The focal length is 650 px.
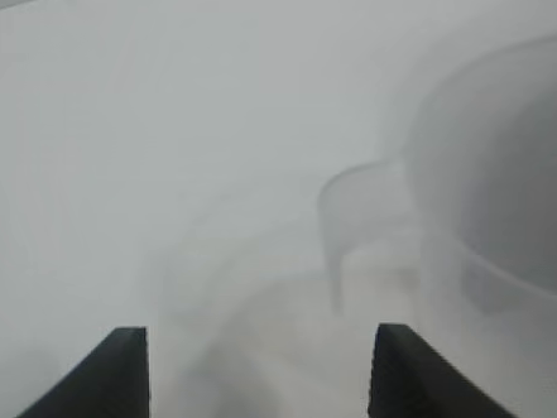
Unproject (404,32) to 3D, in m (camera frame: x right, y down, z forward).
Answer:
(0.057, -0.079, 0.298)

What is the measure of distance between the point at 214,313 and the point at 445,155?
0.102 metres

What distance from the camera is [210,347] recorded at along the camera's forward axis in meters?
0.204

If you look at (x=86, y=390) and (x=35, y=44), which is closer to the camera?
(x=86, y=390)

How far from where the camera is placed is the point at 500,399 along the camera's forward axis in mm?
183

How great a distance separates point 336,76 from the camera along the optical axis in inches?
11.16

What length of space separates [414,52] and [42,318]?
0.186 meters

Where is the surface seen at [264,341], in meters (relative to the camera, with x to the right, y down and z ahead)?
(-0.004, 0.041, 0.202)

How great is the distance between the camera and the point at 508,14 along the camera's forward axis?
0.293 metres

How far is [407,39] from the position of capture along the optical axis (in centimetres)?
29.3

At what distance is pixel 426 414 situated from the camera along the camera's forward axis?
9.2 centimetres

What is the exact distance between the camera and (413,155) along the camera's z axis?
244 mm

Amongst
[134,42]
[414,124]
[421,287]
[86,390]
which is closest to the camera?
[86,390]

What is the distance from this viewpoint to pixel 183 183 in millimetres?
253

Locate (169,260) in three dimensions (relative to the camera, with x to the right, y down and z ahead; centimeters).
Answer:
(-3.8, 1.8, 22.8)

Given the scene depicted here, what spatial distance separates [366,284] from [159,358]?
0.069 m

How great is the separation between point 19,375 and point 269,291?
83mm

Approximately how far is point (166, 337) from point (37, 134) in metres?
0.130

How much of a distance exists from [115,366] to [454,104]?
196 mm

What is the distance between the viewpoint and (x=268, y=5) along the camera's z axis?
33.3 centimetres

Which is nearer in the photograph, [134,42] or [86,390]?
[86,390]

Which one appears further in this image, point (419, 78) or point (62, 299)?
point (419, 78)

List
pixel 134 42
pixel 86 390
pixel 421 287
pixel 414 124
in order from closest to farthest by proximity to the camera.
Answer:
pixel 86 390
pixel 421 287
pixel 414 124
pixel 134 42
